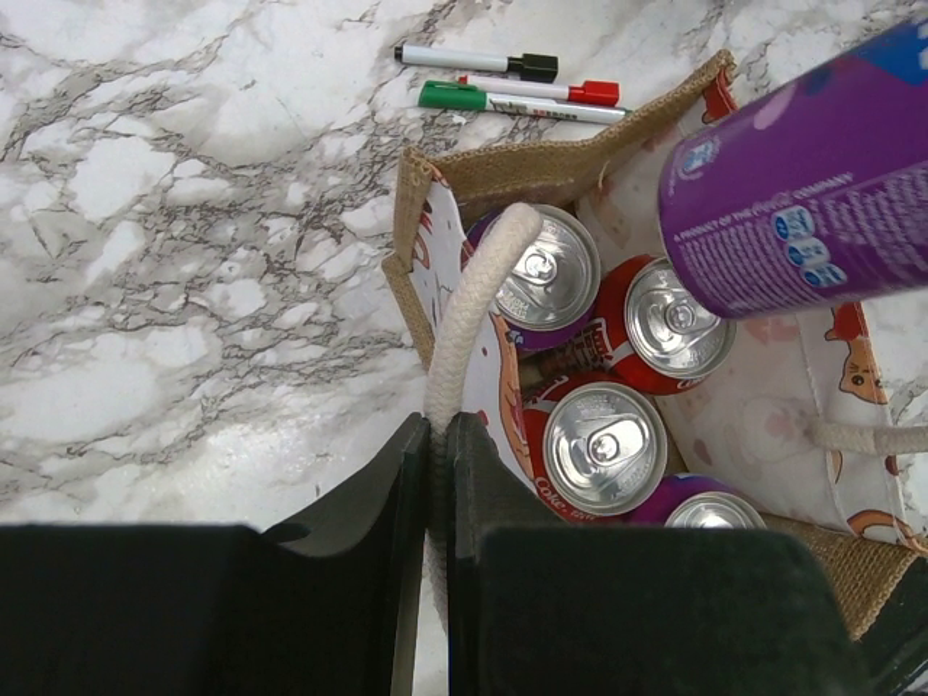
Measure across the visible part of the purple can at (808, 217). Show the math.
Actual size ≈ 5.6 cm
Opposite edges: (788, 85), (821, 303)
Apparent size = sqrt((821 - 788)^2 + (303 - 85)^2) = 220 px
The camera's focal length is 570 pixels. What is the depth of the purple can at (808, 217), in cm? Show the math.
Distance from the camera = focal length * actual size / apparent size = 570 * 5.6 / 220 = 14.5 cm
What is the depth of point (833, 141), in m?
0.126
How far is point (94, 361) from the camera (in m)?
0.305
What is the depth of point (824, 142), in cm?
12.8
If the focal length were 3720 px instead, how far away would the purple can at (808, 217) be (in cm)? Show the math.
Distance from the camera = focal length * actual size / apparent size = 3720 * 5.6 / 220 = 94.7 cm
